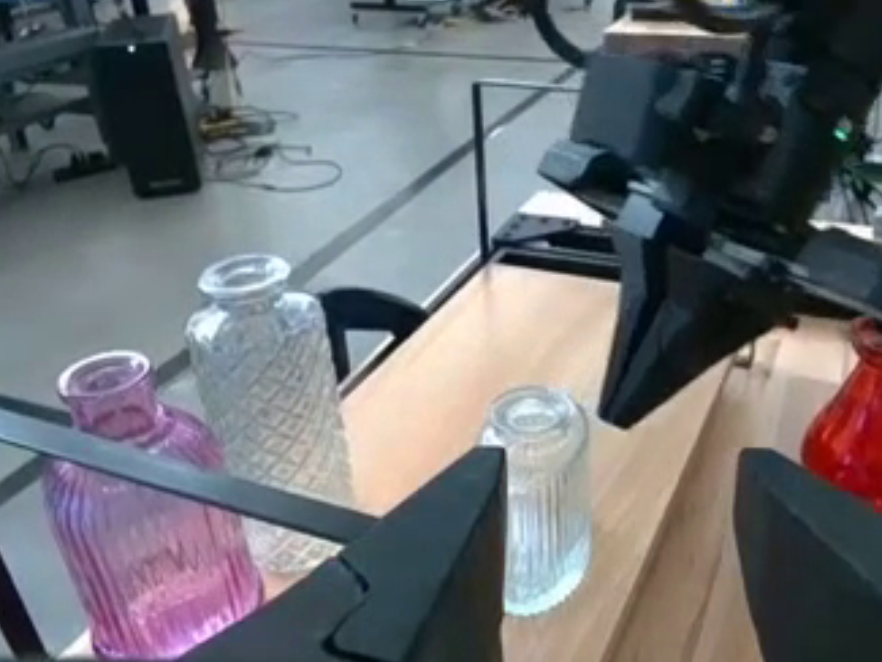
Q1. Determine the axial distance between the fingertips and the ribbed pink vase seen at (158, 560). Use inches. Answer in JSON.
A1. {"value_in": 6.4}

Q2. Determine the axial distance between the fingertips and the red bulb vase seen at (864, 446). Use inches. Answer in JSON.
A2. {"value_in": 12.3}

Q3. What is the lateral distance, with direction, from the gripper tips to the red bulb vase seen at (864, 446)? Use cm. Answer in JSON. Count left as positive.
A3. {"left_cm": -14.9}

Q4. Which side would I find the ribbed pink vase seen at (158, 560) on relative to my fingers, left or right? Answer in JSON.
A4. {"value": "left"}

